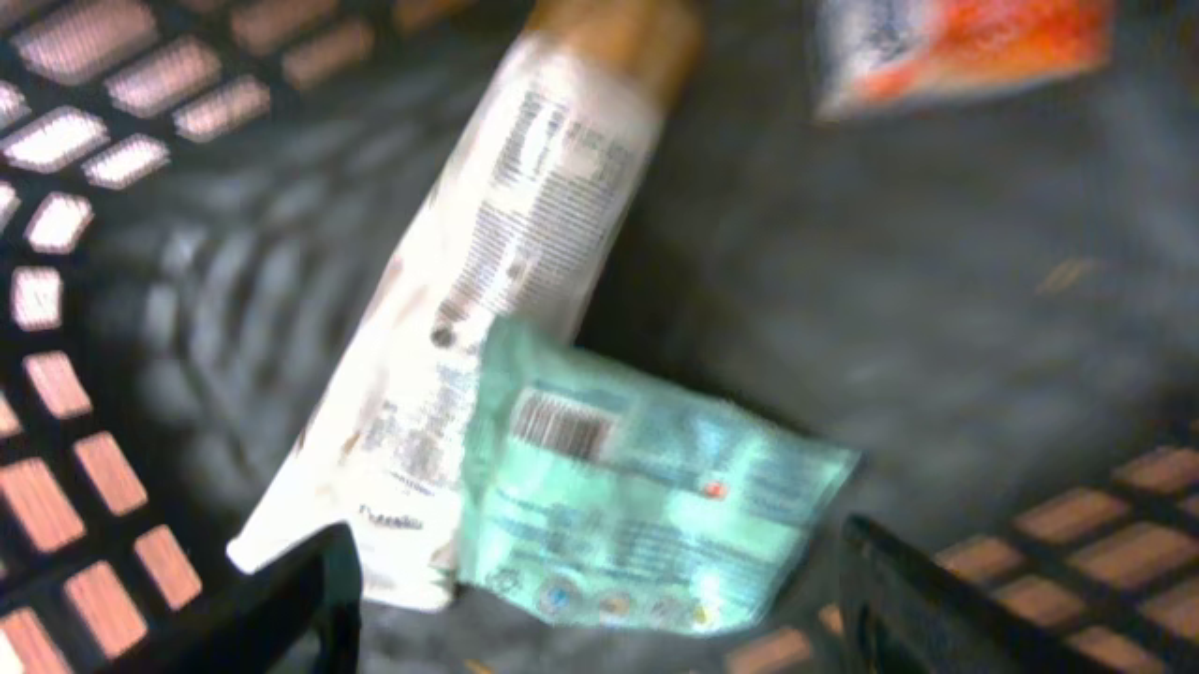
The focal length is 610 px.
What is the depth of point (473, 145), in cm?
17.2
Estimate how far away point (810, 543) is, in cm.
22.1
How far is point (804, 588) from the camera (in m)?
0.22
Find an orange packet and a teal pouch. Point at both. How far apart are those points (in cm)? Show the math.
Orange packet: at (913, 49), depth ≈ 17.9 cm
Teal pouch: at (647, 497), depth ≈ 17.6 cm
Offset across the image ≈ 15.4 cm
Depth offset = 17.9 - 17.6 = 0.3 cm
Total distance = √(offset across the image² + depth offset²) = √(15.4² + 0.3²) = 15.4 cm
